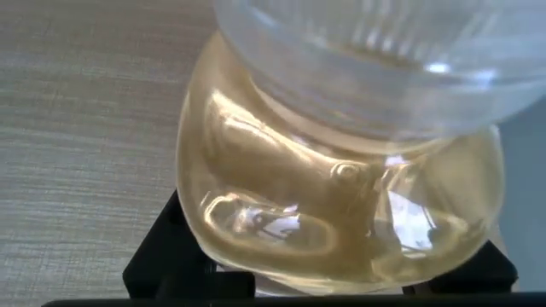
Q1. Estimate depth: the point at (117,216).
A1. 16.9 centimeters

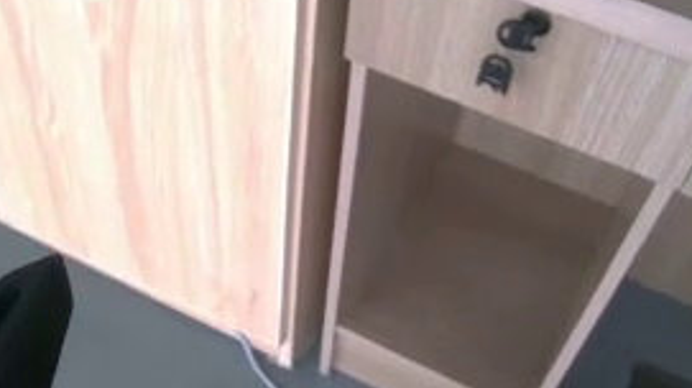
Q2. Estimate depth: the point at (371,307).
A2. 102.5 centimeters

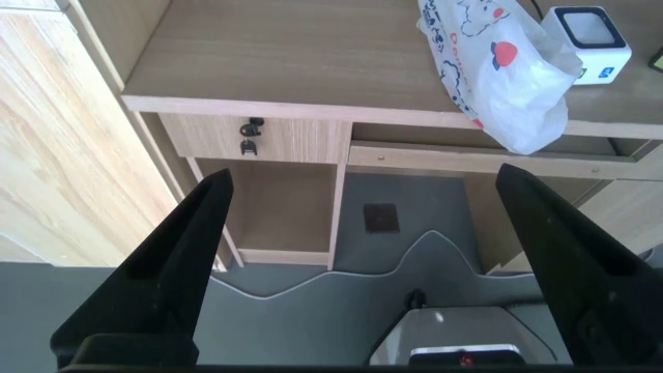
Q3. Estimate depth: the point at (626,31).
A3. 60.9 centimeters

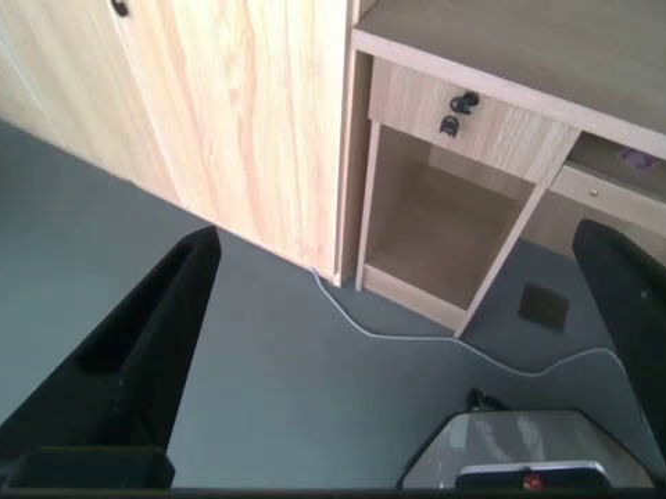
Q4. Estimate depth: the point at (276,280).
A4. 114.0 centimeters

